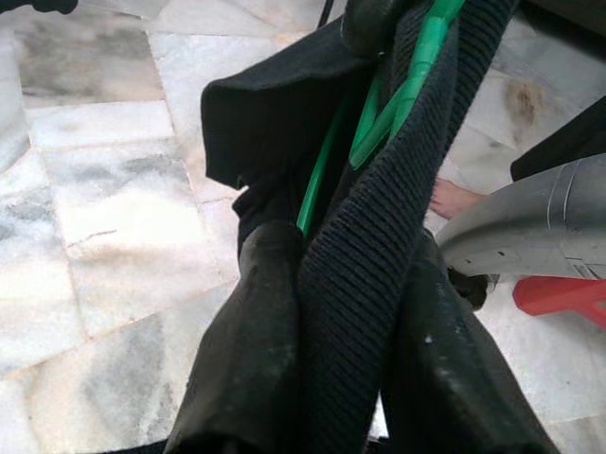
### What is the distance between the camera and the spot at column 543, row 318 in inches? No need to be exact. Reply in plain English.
It's 34 in away.

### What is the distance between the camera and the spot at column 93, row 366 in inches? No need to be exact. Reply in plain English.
It's 27 in away.

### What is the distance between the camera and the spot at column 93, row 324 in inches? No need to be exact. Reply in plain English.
It's 28 in away.

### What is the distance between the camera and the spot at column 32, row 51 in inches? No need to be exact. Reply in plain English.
It's 37 in away.

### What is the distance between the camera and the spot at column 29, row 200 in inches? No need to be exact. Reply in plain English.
It's 31 in away.

